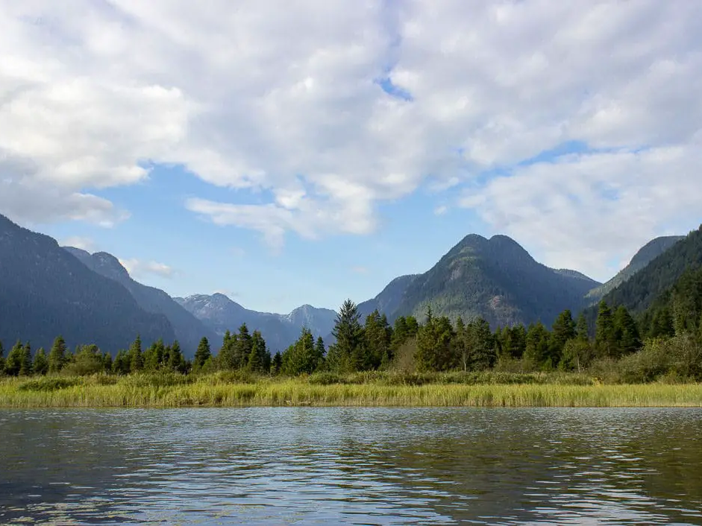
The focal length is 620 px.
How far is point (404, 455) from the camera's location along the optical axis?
22531mm

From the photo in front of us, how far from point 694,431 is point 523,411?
49.3ft

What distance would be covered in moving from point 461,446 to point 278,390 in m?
30.9

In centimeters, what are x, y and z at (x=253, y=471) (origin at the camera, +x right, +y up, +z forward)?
(-301, -646, 1901)

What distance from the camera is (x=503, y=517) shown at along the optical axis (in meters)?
12.6

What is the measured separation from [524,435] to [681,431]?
8.38m

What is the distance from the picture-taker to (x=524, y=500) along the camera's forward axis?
14390mm

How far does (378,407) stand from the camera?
48716 millimetres

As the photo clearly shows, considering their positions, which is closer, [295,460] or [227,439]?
[295,460]

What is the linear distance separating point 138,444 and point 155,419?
12369 millimetres

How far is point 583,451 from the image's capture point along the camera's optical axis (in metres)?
23.2

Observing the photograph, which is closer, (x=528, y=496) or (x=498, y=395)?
(x=528, y=496)

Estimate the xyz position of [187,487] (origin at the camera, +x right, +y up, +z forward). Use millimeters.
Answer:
(-4336, -5981, 16409)

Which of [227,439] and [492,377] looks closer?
[227,439]

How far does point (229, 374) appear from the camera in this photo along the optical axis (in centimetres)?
6307

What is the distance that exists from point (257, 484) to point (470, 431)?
51.9 feet

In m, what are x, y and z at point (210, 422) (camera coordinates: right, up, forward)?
(-8.16, -9.28, 35.75)

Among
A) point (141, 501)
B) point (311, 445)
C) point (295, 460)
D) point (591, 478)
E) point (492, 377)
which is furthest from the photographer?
point (492, 377)

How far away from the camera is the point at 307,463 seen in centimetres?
2079

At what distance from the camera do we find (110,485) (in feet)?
55.3

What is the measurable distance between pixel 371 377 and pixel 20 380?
35.8m

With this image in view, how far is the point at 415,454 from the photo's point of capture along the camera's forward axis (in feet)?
74.3

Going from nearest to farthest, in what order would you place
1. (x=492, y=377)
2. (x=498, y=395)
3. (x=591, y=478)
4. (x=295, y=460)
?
(x=591, y=478)
(x=295, y=460)
(x=498, y=395)
(x=492, y=377)
